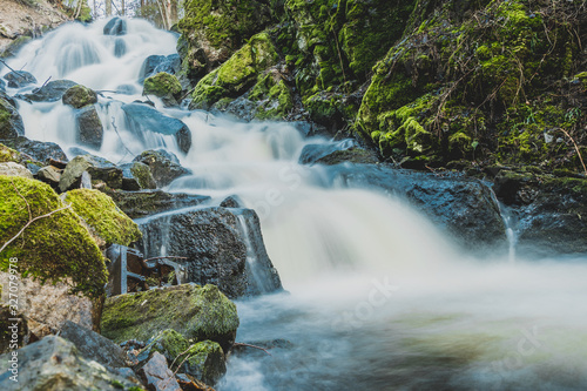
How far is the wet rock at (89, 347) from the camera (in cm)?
164.8
